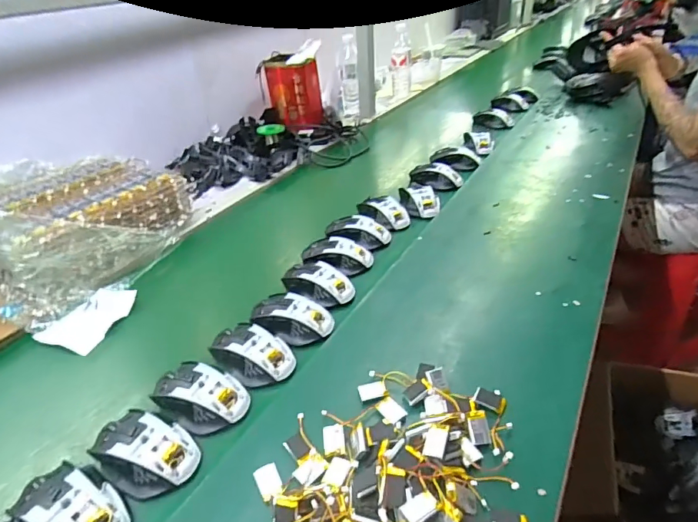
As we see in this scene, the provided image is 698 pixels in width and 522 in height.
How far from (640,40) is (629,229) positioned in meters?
0.498

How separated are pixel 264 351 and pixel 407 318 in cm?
20.7

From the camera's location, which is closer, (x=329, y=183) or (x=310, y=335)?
(x=310, y=335)

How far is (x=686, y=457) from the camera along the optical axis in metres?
0.858

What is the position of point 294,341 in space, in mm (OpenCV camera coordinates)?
(-71, 106, 590)

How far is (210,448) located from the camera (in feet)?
1.552

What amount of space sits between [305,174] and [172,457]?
83.4 cm

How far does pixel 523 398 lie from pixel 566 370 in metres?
0.063

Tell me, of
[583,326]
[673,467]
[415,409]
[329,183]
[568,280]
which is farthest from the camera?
[329,183]

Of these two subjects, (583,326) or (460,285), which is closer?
(583,326)

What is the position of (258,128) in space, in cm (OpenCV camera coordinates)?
(-23.6, -34.6, 117.4)

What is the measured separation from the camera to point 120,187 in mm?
796

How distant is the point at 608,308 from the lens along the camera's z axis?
5.017 ft

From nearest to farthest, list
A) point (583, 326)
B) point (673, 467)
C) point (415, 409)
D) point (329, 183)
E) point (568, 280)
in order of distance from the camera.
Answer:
1. point (415, 409)
2. point (583, 326)
3. point (568, 280)
4. point (673, 467)
5. point (329, 183)

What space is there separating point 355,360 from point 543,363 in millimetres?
222

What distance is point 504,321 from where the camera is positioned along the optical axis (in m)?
0.620

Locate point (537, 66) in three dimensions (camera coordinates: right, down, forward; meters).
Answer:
(0.816, -0.843, 1.945)

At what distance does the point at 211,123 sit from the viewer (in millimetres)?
1217

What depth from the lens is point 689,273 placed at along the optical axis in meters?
1.284

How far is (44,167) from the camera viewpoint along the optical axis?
88.8 centimetres

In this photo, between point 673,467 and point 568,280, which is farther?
point 673,467

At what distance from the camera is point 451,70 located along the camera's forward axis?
2157 mm

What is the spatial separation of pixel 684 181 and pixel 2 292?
4.973 feet
